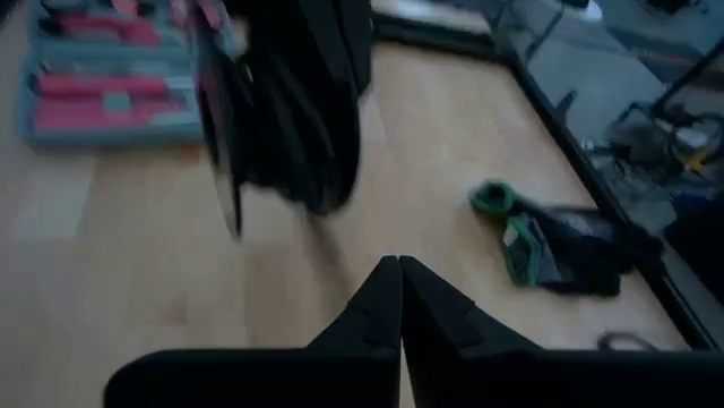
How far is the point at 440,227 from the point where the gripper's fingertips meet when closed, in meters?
0.313

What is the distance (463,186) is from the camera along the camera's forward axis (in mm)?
465

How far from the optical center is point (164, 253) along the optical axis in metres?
0.306

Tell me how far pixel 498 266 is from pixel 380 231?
0.137m

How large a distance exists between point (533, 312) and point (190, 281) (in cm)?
33.1

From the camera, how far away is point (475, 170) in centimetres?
49.2

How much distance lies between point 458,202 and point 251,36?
368 millimetres

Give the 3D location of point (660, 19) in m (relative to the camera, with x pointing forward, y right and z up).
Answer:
(4.534, 3.668, 2.323)

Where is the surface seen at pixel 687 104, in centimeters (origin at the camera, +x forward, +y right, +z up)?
(271.5, 240.0, 75.8)

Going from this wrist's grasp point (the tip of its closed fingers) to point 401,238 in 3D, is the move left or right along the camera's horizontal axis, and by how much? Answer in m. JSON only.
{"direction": "right", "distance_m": 0.027}

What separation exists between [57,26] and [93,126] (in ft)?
0.547

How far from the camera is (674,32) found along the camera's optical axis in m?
4.337

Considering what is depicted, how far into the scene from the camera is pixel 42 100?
0.338m

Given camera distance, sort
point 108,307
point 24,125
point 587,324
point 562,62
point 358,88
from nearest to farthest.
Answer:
point 358,88 → point 108,307 → point 24,125 → point 587,324 → point 562,62

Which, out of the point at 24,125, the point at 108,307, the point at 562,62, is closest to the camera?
the point at 108,307

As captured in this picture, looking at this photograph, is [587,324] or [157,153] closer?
[157,153]

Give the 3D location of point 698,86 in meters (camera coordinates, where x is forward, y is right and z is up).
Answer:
(2.900, 2.652, 0.954)

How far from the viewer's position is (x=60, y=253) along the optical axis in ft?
0.923

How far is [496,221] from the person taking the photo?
44.4 cm

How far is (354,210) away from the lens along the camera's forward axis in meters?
0.392

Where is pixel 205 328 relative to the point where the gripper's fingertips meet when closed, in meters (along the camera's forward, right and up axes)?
(0.171, -0.134, -0.075)

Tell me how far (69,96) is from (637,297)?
654 millimetres

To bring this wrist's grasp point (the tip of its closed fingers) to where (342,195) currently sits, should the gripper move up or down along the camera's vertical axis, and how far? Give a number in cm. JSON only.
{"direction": "up", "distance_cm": 2.2}

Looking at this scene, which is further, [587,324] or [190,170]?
[587,324]

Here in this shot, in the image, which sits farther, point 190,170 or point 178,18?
point 178,18

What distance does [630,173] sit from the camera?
222.4cm

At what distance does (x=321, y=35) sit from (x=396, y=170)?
353 millimetres
